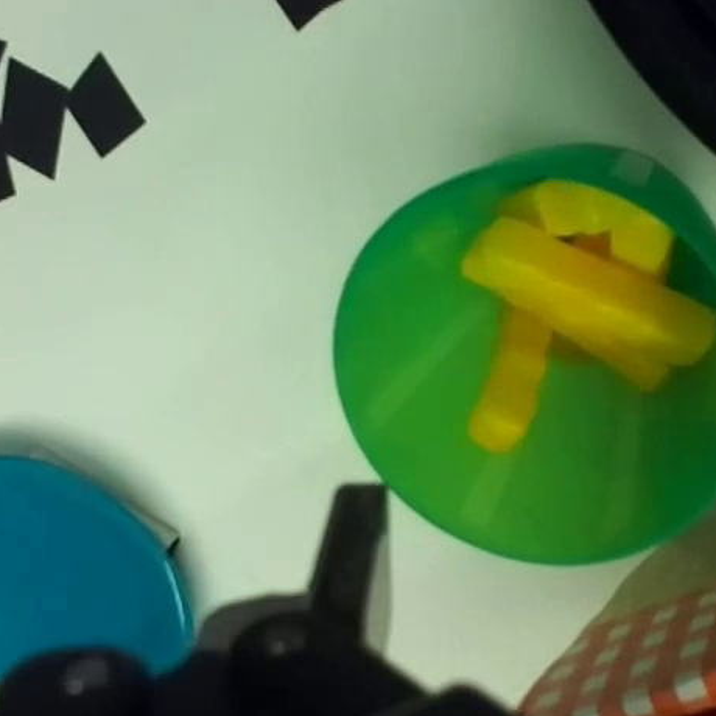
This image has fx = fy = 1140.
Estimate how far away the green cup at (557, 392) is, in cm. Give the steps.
True size: about 8.2 cm
Edge pixels: (475, 169), (618, 556)
Size in pixels = sqrt((618 - 475)^2 + (556 - 169)^2) = 413 px
Distance = focal length * true size / size in pixels = 1140 * 8.2 / 413 = 22.6 cm
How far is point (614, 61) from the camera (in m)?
0.26
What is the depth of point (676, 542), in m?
0.29
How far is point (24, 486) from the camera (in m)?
0.35
